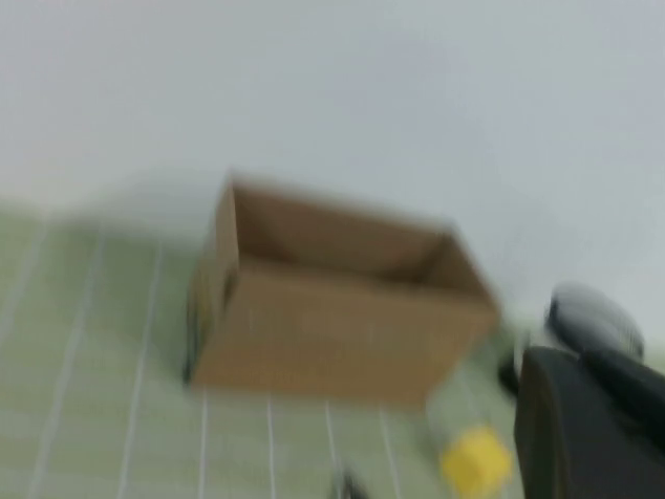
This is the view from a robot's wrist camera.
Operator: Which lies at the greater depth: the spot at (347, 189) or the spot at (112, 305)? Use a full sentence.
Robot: Comparing how far the spot at (347, 189) and the spot at (112, 305) are from the camera, the farther is the spot at (347, 189).
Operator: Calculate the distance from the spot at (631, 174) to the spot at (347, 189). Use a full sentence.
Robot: distance from the spot at (631, 174) to the spot at (347, 189) is roughly 0.272 metres
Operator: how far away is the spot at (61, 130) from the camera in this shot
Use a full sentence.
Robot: The spot at (61, 130) has a depth from the camera of 0.520 metres.
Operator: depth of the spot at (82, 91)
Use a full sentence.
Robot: The spot at (82, 91) sits 0.502 metres from the camera.
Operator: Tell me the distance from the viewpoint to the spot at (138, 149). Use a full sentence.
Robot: Judging by eye, the spot at (138, 149) is 0.537 metres from the camera.
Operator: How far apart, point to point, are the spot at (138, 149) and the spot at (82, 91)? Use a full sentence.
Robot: A straight line from the spot at (138, 149) to the spot at (82, 91) would be 0.062 metres long.
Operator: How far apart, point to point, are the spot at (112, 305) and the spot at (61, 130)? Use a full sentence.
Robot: The direct distance between the spot at (112, 305) and the spot at (61, 130) works out to 0.149 metres.
